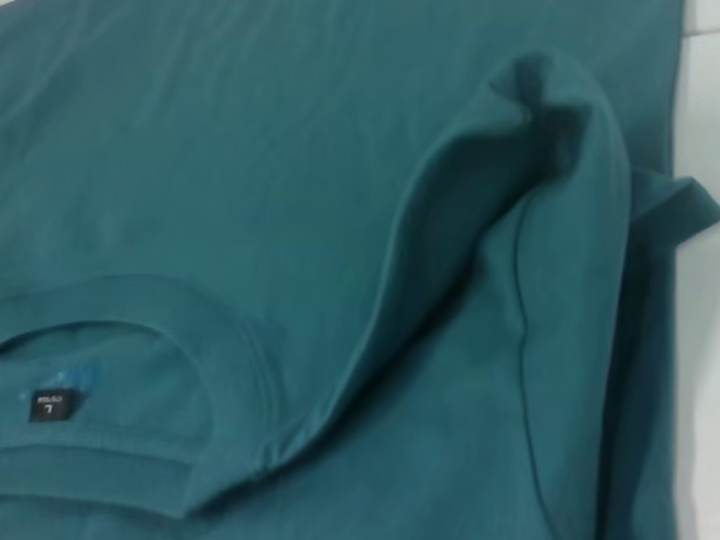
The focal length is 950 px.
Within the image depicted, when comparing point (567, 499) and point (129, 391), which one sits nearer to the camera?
point (567, 499)

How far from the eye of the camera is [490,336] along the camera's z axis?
33.0 centimetres

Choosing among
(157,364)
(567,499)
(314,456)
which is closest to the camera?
(567,499)

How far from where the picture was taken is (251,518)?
13.03 inches

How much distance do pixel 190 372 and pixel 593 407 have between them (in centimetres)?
16.4

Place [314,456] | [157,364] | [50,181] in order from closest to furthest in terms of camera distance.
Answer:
[314,456] → [157,364] → [50,181]

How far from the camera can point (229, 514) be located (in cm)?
33.6

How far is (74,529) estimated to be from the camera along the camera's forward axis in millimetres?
362

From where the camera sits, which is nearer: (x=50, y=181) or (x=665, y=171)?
(x=665, y=171)

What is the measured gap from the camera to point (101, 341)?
0.414 meters

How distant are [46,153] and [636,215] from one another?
33.1 cm

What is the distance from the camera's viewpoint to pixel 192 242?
425 millimetres

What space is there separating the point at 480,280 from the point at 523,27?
0.137 metres

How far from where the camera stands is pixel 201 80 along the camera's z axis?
49.5cm

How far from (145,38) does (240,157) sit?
5.59 inches

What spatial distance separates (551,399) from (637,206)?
74mm

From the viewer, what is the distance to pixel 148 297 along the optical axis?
41.6 cm

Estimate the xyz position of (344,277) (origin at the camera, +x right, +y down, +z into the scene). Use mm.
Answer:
(-6, 3, 376)

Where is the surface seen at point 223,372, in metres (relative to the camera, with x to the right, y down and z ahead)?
(-0.054, 0.040, 0.374)

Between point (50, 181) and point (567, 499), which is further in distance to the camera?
point (50, 181)

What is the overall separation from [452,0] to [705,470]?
255mm

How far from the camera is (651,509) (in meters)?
0.280

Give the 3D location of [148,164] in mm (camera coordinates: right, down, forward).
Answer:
(-106, -53, 473)
